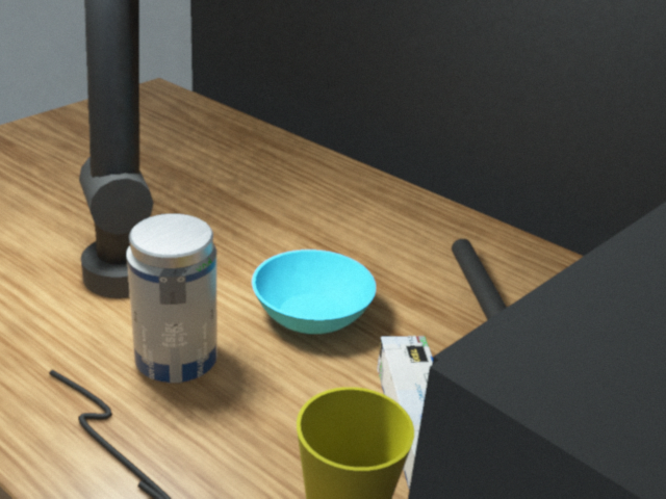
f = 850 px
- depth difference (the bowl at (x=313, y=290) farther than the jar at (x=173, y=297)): 19.5 centimeters.
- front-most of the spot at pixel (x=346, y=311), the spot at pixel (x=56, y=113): The spot at pixel (x=346, y=311).
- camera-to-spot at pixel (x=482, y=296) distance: 93.6 centimeters.
